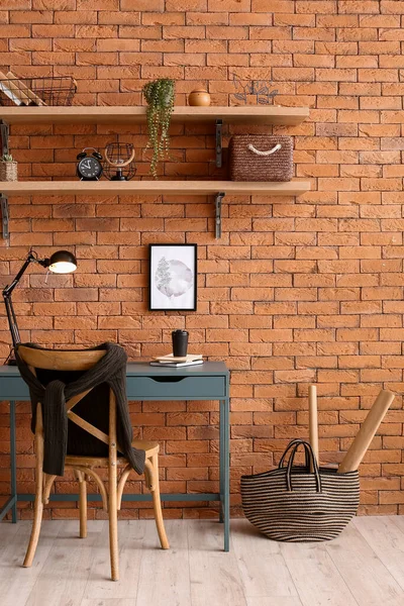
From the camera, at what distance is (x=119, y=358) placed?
2988mm

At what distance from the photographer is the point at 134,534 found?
362 centimetres

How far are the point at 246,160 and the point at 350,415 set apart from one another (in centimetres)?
145

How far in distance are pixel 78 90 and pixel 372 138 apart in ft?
5.14

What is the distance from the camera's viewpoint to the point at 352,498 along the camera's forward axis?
3.49 m

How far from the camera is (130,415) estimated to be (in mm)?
3883

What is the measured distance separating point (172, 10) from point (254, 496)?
8.21 ft

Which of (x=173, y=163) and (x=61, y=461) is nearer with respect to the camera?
(x=61, y=461)

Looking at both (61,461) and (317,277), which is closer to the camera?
(61,461)

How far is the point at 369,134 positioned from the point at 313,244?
0.65 meters

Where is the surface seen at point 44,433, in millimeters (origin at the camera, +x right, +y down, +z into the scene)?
(-656, 546, 3070)

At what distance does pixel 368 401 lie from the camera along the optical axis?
3908 millimetres

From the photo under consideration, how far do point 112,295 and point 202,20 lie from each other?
4.96ft

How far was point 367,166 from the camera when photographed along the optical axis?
3896mm

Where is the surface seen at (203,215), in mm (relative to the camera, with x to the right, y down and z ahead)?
(8, -462, 3891)

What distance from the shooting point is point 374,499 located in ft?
12.8

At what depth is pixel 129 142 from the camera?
387 cm

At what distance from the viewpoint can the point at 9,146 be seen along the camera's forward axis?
3.84m

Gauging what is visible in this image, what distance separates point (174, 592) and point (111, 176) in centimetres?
207

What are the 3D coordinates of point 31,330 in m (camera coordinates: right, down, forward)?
(-0.90, 0.15, 3.88)
